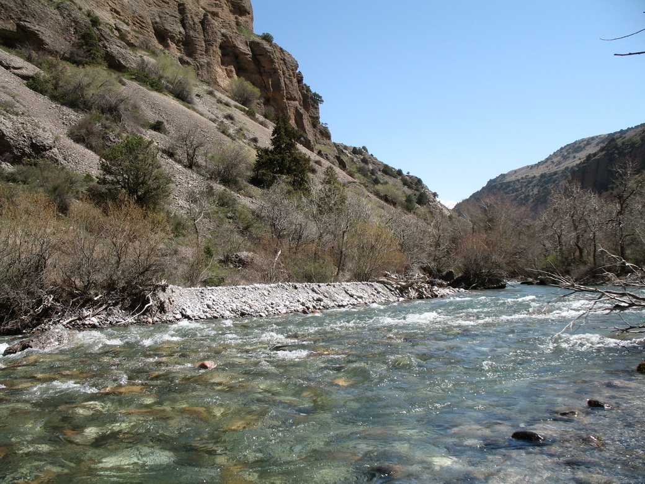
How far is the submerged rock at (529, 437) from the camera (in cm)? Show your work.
Opposite edges: (512, 433), (544, 439)
Real size: about 29.1 cm
Size in pixels = sqrt((544 - 512)^2 + (439 - 433)^2) = 33 px
Focal length: about 390 px
Depth = focal length * real size / size in pixels = 390 * 29.1 / 33 = 343.9 cm
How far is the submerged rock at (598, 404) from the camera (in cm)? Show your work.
Opposite edges: (587, 402), (612, 406)
Real size: about 27.7 cm
Size in pixels = sqrt((612 - 587)^2 + (406 - 402)^2) = 25 px
Depth = focal length * real size / size in pixels = 390 * 27.7 / 25 = 432.1 cm
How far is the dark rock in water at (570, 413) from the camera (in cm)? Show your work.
Opposite edges: (558, 413), (579, 413)
Real size: about 22.1 cm
Size in pixels = 579 - 558 = 21 px
Depth = focal length * real size / size in pixels = 390 * 22.1 / 21 = 410.4 cm
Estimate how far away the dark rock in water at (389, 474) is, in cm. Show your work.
Opposite edges: (366, 475), (407, 470)
Real size: about 32.2 cm
Size in pixels = sqrt((407 - 366)^2 + (475 - 470)^2) = 41 px
Depth = focal length * real size / size in pixels = 390 * 32.2 / 41 = 306.3 cm
